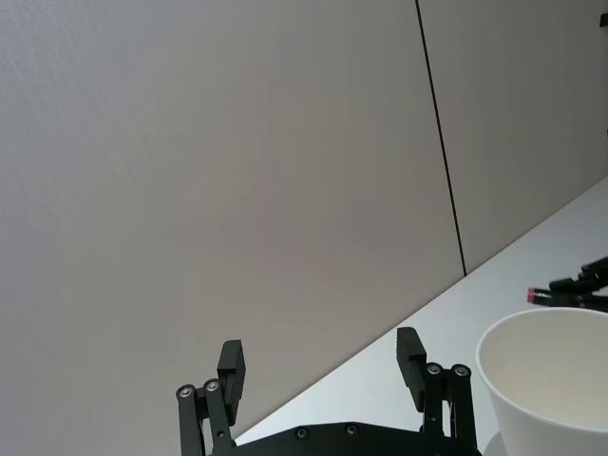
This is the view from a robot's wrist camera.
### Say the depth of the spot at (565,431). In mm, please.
About 163 millimeters.

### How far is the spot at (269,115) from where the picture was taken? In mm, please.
Depth: 326 millimeters.

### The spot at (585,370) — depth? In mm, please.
Roughly 220 millimeters from the viewpoint.

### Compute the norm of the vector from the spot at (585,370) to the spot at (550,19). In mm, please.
About 490 millimeters.

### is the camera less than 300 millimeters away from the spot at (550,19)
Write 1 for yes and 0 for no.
0

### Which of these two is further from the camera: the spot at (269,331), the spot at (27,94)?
The spot at (269,331) is farther.

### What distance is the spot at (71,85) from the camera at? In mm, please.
I'd say 255 millimeters.

